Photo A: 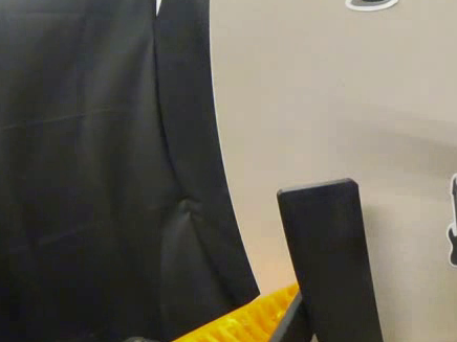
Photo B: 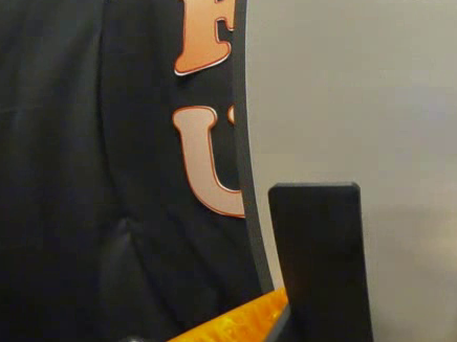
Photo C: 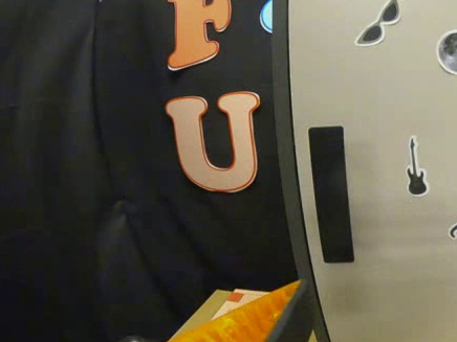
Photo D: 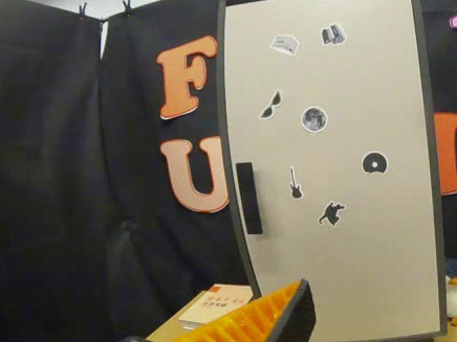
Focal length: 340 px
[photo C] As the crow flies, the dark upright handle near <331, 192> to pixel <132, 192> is 90 cm.
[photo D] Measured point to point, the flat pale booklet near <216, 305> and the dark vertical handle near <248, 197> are 54 cm apart.
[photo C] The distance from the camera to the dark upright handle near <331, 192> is 30 cm.
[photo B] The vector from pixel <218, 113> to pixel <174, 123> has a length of 15 cm.
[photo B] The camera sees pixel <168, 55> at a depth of 87 cm.
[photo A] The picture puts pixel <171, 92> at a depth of 112 cm.
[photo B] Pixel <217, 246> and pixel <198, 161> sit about 25 cm from each other.
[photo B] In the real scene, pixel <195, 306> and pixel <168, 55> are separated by 80 cm, point to point.
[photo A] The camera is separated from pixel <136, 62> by 113 cm.
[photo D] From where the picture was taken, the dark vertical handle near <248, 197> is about 52 cm away.
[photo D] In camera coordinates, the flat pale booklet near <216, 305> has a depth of 90 cm.
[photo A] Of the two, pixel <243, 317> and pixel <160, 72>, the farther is pixel <160, 72>.
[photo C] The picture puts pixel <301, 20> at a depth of 28 cm.
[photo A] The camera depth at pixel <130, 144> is 112 cm.
